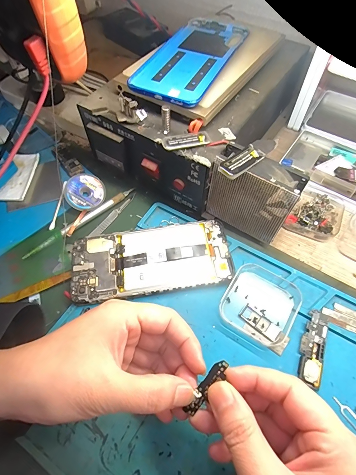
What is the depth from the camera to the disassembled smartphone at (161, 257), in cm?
28.4
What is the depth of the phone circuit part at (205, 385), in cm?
18.4
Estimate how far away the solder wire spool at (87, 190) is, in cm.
32.7
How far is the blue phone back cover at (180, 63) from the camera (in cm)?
29.9
